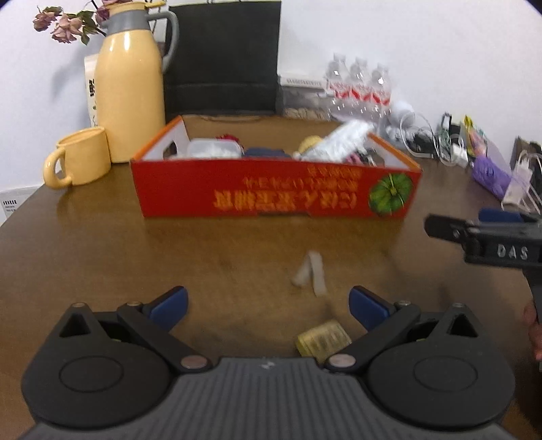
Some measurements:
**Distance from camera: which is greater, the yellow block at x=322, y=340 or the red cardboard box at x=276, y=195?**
The red cardboard box

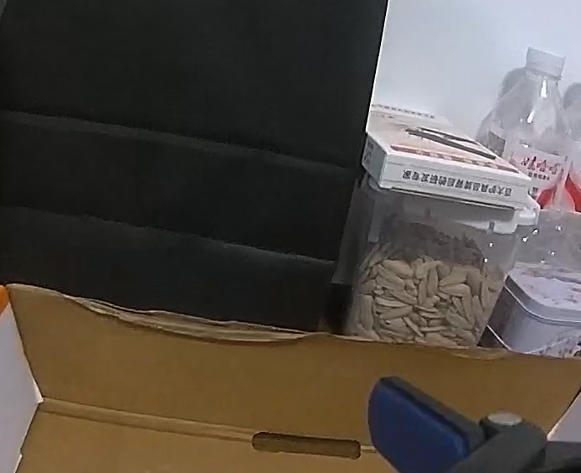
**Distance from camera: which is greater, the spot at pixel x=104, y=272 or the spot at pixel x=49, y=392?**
The spot at pixel x=104, y=272

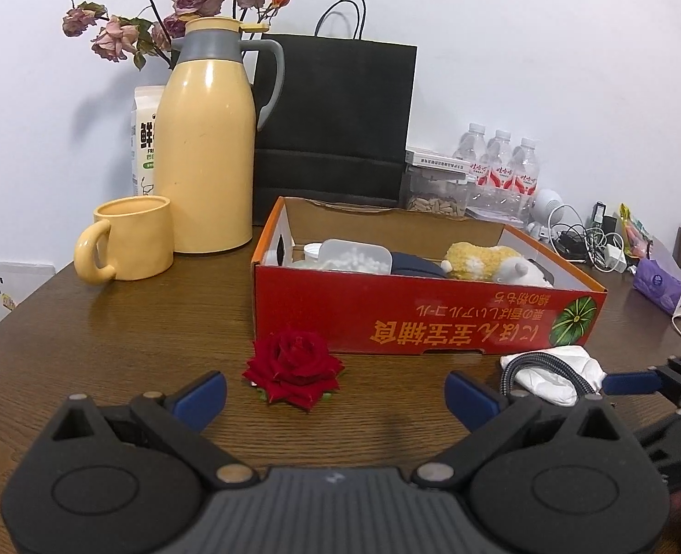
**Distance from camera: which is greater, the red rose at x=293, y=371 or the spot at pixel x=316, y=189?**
The spot at pixel x=316, y=189

